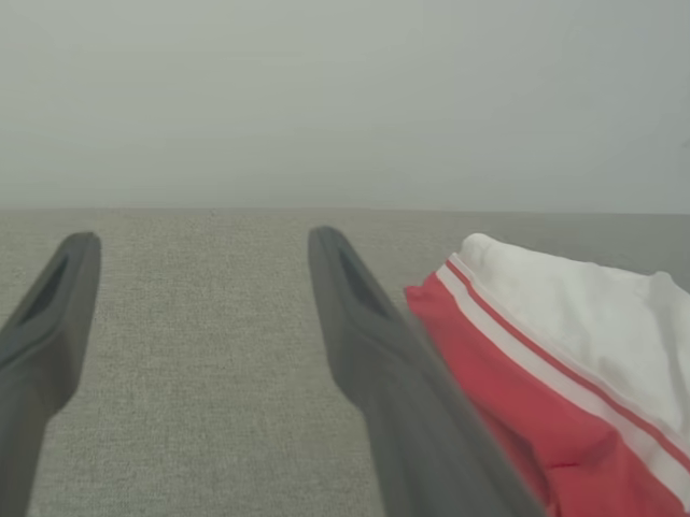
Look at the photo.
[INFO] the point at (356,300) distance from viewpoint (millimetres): 88
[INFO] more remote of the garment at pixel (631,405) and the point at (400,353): garment at pixel (631,405)
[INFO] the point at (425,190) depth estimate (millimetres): 712
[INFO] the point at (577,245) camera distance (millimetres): 494
